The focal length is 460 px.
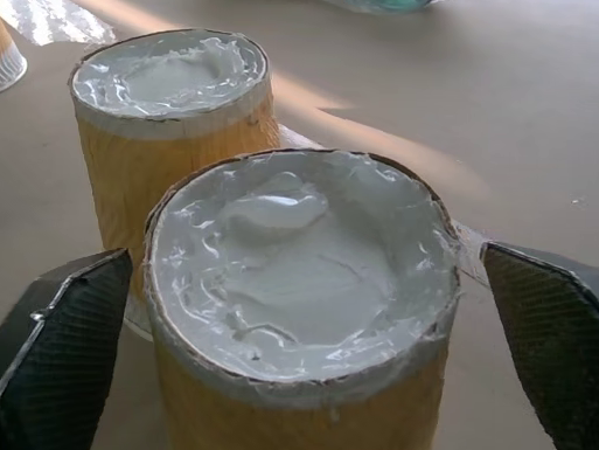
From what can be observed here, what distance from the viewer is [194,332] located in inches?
2.77

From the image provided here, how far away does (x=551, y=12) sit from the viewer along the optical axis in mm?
381

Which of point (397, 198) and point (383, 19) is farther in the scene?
point (383, 19)

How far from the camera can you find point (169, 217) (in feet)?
0.269

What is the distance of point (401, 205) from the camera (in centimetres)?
8.6

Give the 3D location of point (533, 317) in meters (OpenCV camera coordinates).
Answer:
(0.041, 0.016, 0.085)

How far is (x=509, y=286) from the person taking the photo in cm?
9.4

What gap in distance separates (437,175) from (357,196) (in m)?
0.149

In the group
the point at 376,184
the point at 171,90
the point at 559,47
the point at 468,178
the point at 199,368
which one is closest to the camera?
the point at 199,368

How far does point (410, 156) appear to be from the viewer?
0.782 feet

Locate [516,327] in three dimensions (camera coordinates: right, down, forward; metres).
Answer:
(0.041, 0.020, 0.092)

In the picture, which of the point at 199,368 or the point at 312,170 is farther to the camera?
the point at 312,170

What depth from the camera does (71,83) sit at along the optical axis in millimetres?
119

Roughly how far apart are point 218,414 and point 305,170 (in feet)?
0.161

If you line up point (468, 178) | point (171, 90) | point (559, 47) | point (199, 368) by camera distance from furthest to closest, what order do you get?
point (559, 47) > point (468, 178) > point (171, 90) > point (199, 368)

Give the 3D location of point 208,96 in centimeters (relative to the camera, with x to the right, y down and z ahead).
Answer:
(-2.4, -3.4, 11.9)

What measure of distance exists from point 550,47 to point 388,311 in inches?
13.29

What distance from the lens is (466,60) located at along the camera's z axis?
31.8 centimetres

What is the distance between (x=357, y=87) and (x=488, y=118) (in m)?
0.078

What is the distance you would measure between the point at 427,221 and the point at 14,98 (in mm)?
289

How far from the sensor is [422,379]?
0.073 m

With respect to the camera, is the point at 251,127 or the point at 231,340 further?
the point at 251,127

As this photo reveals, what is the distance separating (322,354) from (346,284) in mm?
14
